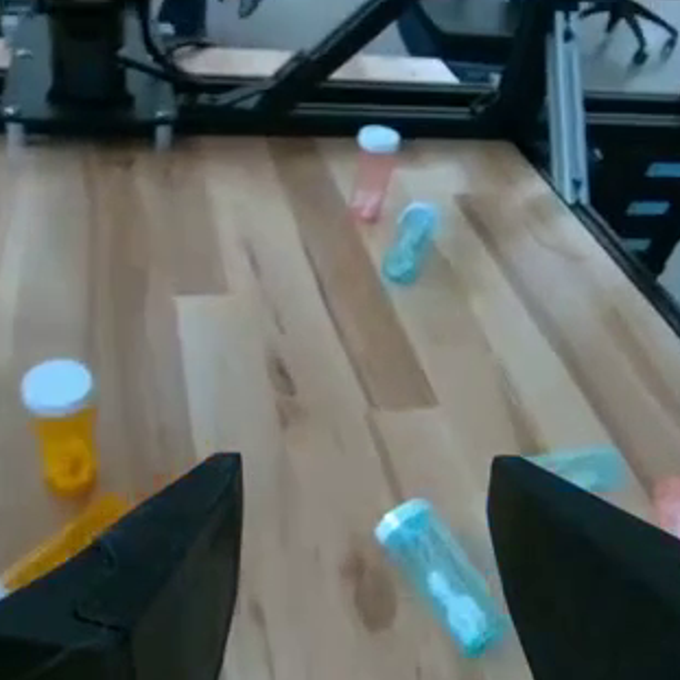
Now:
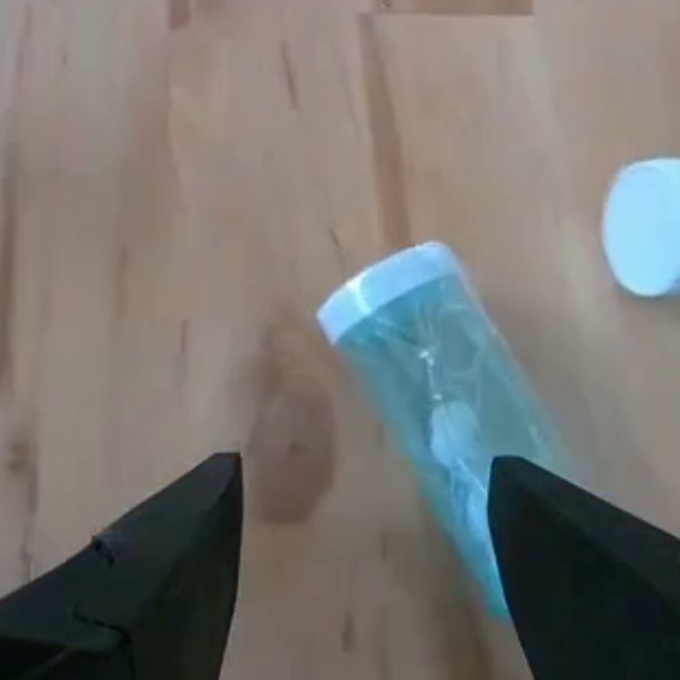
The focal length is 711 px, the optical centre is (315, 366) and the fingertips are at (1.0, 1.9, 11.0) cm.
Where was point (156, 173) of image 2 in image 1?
[289, 485]
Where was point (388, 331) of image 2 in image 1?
[406, 534]
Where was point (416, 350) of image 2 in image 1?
[420, 542]
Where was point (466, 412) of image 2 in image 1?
[443, 572]
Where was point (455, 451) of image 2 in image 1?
[441, 590]
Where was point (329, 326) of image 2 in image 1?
[379, 536]
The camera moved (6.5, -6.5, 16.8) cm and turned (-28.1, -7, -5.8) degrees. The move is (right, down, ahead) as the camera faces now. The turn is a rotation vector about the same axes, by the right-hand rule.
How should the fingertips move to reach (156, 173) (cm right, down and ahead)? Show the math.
Same point in image 1: (289, 485)
Lens distortion: small
With the camera's turn undone = (289, 485) rotated by (28.1, 7, 5.8) degrees = (385, 128)
Disparity in x = 385 - 156 = 229 px
Pixels from centre = 385 - 315 = 70 px
Depth = (focal length * move right - pixels from centre * move ahead) / disparity = (711 * 6.5 - 70 * 16.8) / 229 = (4621.5 - 1176) / 229 = 3445.5 / 229 = 15.0 cm
Right of the camera = (x - centre x) * depth / focal length = (156 - 315) * 15.0 / 711 = -3.4 cm
Down from the camera = (y - centre y) * depth / focal length = (173 - 366) * 15.0 / 711 = -4.1 cm
From the fingertips = (right, down, depth) - fingertips = (-3.4, -4.1, 15.0) - (1.0, 1.9, 11.0) = (-4.4, -6.0, 4.0) cm
Is that point where the fingertips would close? no
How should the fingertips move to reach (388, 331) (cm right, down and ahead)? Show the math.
Same point in image 1: (406, 534)
Lens distortion: small
With the camera's turn undone = (406, 534) rotated by (28.1, 7, 5.8) degrees = (498, 191)
Disparity in y = 191 - 331 = -140 px
Pixels from centre = 191 - 366 = -175 px
Depth = (focal length * move down - pixels from centre * move ahead) / disparity = (711 * (-6.5) - (-175) * 16.8) / (-140) = (-4621.5 - (-2940)) / (-140) = -1681.5 / (-140) = 12.0 cm
Right of the camera = (x - centre x) * depth / focal length = (388 - 315) * 12.0 / 711 = 1.2 cm
Down from the camera = (y - centre y) * depth / focal length = (331 - 366) * 12.0 / 711 = -0.6 cm
From the fingertips = (right, down, depth) - fingertips = (1.2, -0.6, 12.0) - (1.0, 1.9, 11.0) = (0.2, -2.5, 1.0) cm
Is that point where the fingertips would close? no
